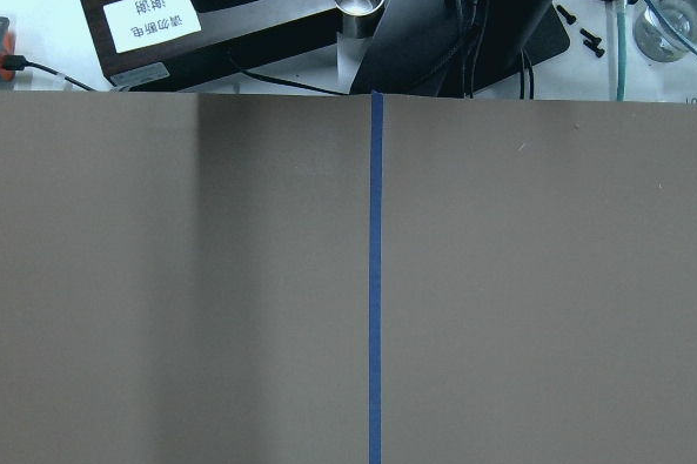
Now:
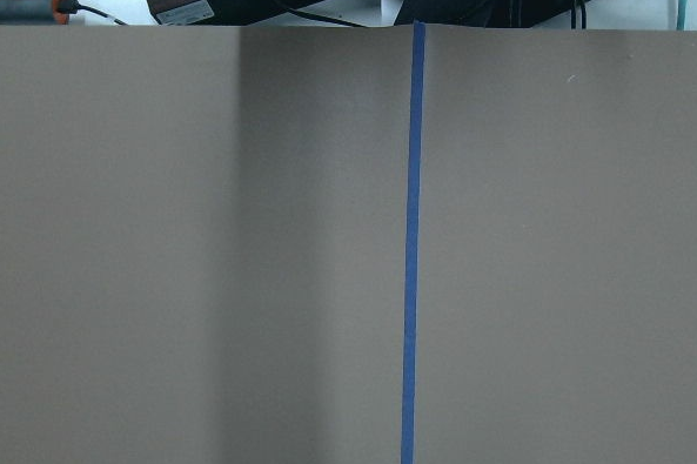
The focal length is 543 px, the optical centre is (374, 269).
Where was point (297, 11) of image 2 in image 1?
[251, 72]
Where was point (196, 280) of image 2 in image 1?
[155, 352]
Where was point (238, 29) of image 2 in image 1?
[195, 97]
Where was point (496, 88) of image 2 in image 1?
[453, 156]
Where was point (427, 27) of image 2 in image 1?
[385, 98]
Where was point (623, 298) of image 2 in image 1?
[578, 358]
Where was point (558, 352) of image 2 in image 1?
[519, 413]
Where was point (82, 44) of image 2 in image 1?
[31, 109]
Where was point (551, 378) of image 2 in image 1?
[513, 439]
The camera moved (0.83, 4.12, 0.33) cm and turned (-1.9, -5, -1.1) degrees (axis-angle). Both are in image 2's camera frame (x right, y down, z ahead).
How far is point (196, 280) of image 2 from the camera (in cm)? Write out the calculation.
Same point in image 1: (155, 352)
Lens distortion: small
With the camera's turn undone = (155, 352) rotated by (1.9, 5, 1.1) degrees = (208, 328)
Disparity in y = 328 - 280 = 48 px
Pixels from centre = 328 - 269 = 59 px
Depth = (focal length × move down - pixels from centre × move ahead) / disparity = (543 × 4.12 - 59 × 0.33) / 48 = (2237.16 - 19.47) / 48 = 2217.69 / 48 = 46.2 cm
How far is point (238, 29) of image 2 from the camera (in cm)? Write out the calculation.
Same point in image 1: (195, 97)
Lens distortion: small
With the camera's turn undone = (195, 97) rotated by (1.9, 5, 1.1) degrees = (248, 78)
Disparity in y = 78 - 29 = 49 px
Pixels from centre = 78 - 269 = -191 px
Depth = (focal length × move down - pixels from centre × move ahead) / disparity = (543 × 4.12 - (-191) × 0.33) / 49 = (2237.16 - (-63.03)) / 49 = 2300.19 / 49 = 46.9 cm
